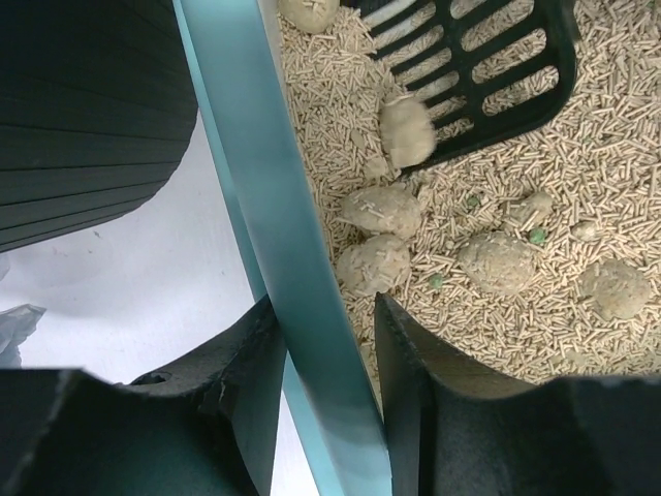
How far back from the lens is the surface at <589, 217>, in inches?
7.7 inches.
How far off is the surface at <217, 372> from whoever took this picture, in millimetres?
76 millimetres.
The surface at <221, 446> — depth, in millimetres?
63 millimetres.
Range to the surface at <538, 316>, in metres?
0.200 metres.
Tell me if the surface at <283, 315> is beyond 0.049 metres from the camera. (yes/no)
Yes.
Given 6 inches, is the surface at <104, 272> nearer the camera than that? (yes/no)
No.
